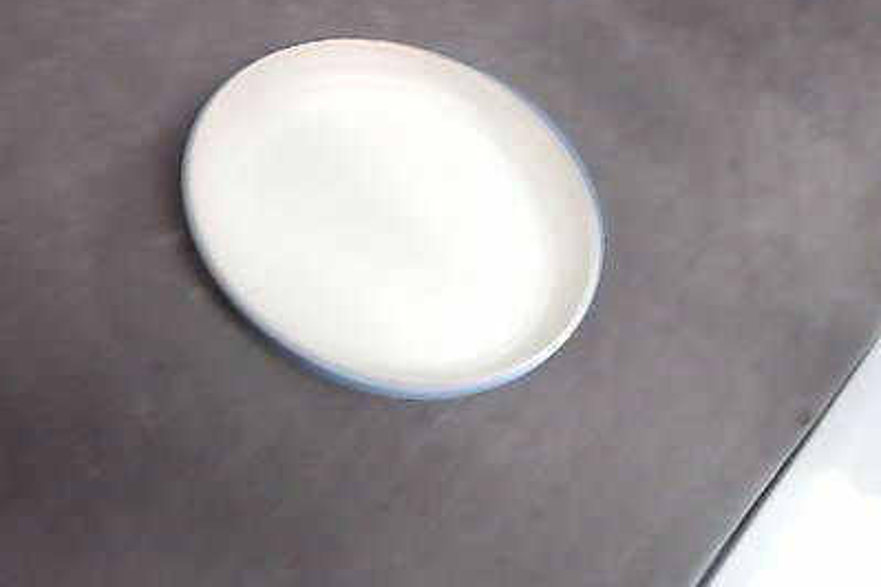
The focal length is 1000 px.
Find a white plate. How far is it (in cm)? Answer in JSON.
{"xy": [391, 212], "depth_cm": 51.3}
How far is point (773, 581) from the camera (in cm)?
50.1
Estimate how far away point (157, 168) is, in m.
0.500
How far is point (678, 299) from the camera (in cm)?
55.4
